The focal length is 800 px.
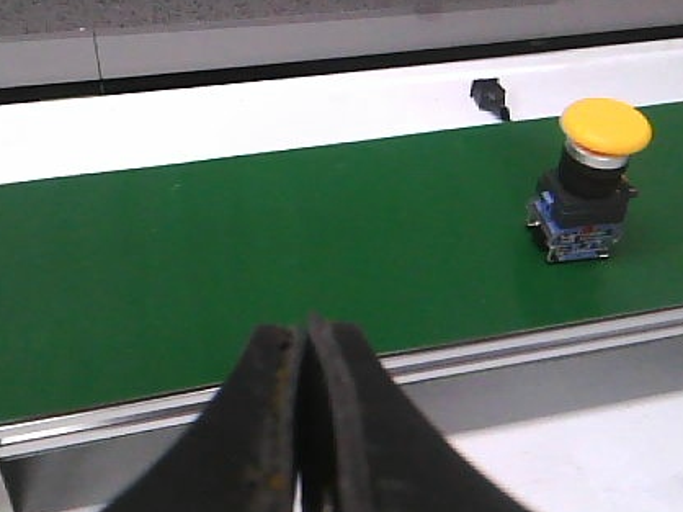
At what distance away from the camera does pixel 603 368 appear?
44.1cm

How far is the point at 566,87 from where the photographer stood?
63.1cm

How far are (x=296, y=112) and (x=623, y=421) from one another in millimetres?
309

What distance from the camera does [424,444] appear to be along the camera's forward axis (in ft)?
0.27

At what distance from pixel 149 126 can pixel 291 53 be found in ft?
0.42

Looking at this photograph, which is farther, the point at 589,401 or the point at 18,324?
the point at 589,401

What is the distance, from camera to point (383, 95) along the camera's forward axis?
2.007ft

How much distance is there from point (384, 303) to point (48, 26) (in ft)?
1.09

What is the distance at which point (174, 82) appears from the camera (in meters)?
0.61

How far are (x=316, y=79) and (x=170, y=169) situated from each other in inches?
9.04

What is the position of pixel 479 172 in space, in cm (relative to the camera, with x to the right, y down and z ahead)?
(7.5, -4.6, 44.0)

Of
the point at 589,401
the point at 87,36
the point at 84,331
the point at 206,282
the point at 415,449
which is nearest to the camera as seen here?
the point at 415,449

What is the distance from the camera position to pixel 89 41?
0.57 meters

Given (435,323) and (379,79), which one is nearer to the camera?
(435,323)

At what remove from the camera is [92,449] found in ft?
1.27

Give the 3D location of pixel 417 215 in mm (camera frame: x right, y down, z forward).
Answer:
(39, -21, 413)

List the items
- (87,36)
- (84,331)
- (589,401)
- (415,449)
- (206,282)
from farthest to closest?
(87,36)
(589,401)
(206,282)
(84,331)
(415,449)

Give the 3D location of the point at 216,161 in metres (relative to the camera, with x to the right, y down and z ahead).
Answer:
(-0.068, -0.052, 0.433)

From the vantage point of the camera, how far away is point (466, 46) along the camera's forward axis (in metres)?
0.65

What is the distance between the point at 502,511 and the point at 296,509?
31 mm

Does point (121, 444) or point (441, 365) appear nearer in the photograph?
point (441, 365)

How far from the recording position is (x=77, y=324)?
1.152ft

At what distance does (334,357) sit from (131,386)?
247 mm
